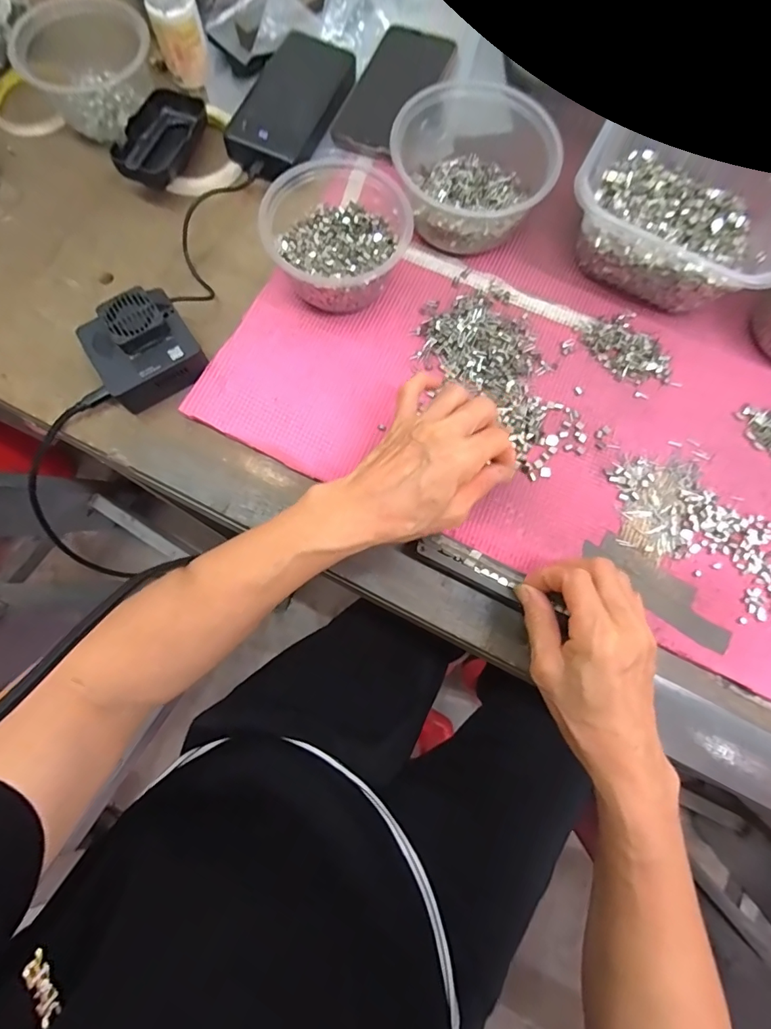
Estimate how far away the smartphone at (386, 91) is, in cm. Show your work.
Edges: (427, 33), (356, 152)
Physical size across the view ≈ 13.9 cm
Apparent size = √((427 - 356)² + (152 - 33)²) = 139 px
Focal length ≈ 460 px
Distance = focal length × physical size / apparent size = 460 × 13.9 / 139 = 46.0 cm
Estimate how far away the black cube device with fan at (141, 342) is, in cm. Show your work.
Edges: (115, 296), (169, 397)
Physical size across the view ≈ 9.3 cm
Apparent size = √((169 - 115)² + (397 - 296)²) = 115 px
Distance = focal length × physical size / apparent size = 460 × 9.3 / 115 = 37.2 cm
